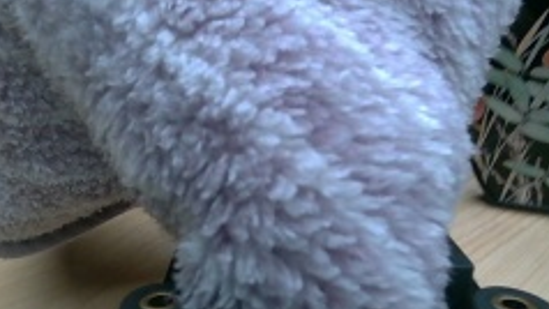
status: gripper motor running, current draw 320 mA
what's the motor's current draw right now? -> the motor is drawing 320 mA.
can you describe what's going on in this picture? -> a fluffy, pale purple-grey piece of fabric fills most of the view, close to the camera. it's over a light wooden surface, with dark parts with round holes peeking out at the bottom. on the right there's a dark object with a leafy plant pattern.
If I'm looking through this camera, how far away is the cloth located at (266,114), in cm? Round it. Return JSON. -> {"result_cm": 6}
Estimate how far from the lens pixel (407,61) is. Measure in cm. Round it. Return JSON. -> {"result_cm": 7}
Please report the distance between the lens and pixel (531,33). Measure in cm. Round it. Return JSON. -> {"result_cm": 22}
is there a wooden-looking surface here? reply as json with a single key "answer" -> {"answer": "yes"}
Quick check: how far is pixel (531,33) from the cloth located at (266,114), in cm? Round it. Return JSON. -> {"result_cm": 19}
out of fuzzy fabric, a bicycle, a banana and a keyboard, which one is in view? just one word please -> fabric
